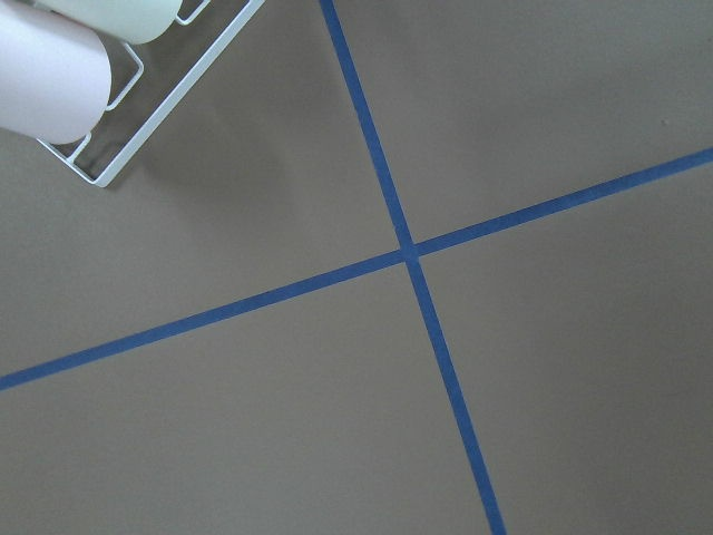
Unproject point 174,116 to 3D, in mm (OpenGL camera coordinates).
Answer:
(-138, 117, -393)

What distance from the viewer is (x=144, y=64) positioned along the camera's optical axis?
0.393 m

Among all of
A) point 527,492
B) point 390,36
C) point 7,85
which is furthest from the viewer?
point 390,36

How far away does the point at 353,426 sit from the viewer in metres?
0.373

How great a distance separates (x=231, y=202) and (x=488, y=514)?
291 mm

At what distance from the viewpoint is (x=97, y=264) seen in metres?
0.389

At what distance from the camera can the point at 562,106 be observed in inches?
14.91

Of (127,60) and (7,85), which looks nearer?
(7,85)

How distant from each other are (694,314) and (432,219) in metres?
0.197

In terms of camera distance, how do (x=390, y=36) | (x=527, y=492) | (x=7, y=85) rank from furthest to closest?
(x=390, y=36)
(x=527, y=492)
(x=7, y=85)

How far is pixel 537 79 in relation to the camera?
381mm

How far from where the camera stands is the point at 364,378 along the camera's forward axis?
1.229 ft

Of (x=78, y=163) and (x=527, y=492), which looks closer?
(x=527, y=492)

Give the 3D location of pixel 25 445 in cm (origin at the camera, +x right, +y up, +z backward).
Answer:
(-24.7, -13.0, -38.4)

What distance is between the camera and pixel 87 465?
381mm

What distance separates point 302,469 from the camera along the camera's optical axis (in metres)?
0.373

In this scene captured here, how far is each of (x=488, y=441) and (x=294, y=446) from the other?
0.139 metres

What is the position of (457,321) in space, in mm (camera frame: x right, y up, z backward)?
(72, -37, -374)

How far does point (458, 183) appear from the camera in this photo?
0.379 meters

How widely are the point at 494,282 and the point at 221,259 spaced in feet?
0.658

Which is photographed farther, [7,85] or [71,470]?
[71,470]

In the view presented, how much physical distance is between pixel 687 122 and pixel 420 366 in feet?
0.860

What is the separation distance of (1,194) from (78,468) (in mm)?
216
